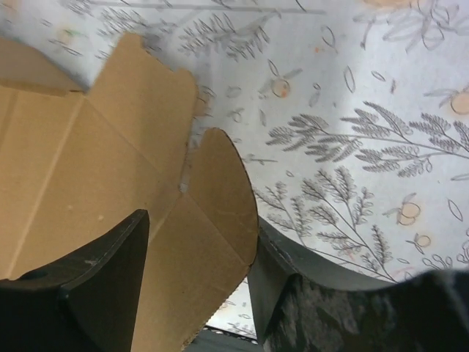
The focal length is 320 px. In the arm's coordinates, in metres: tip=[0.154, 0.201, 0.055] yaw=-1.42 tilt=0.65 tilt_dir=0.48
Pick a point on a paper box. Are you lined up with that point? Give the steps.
Paper box: at (23, 160)
Where the gripper would land if lowered vertically: (214, 189)
Error right in the picture ≈ -0.132 m
Error up in the picture ≈ 0.013 m
Picture right, in the arm's axes = (cos(yaw), sin(yaw)) = (cos(-1.42), sin(-1.42)) = (0.150, -0.989)
Picture up, in the arm's axes = (-sin(yaw), cos(yaw)) = (0.989, 0.150)
Move = error right * picture right + error up * picture up = -0.132 * (0.150, -0.989) + 0.013 * (0.989, 0.150) = (-0.007, 0.132) m
New position = tip + move = (0.154, 0.201) + (-0.007, 0.132) = (0.147, 0.333) m
Length of the move = sqrt((-0.007)^2 + 0.132^2) = 0.132 m
Lined up (within 0.02 m)? 0.132 >= 0.02, so no
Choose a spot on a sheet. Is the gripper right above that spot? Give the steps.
Sheet: at (352, 97)
Where the gripper would land if lowered vertically: (214, 189)
Error right in the picture ≈ 0.073 m
Error up in the picture ≈ 0.055 m
Picture right, in the arm's axes = (cos(yaw), sin(yaw)) = (cos(-1.42), sin(-1.42)) = (0.150, -0.989)
Picture up, in the arm's axes = (-sin(yaw), cos(yaw)) = (0.989, 0.150)
Move = error right * picture right + error up * picture up = 0.073 * (0.150, -0.989) + 0.055 * (0.989, 0.150) = (0.065, -0.064) m
New position = tip + move = (0.154, 0.201) + (0.065, -0.064) = (0.219, 0.137) m
Length of the move = sqrt(0.065^2 + (-0.064)^2) = 0.091 m
Lined up (within 0.02 m)? 0.091 >= 0.02, so no
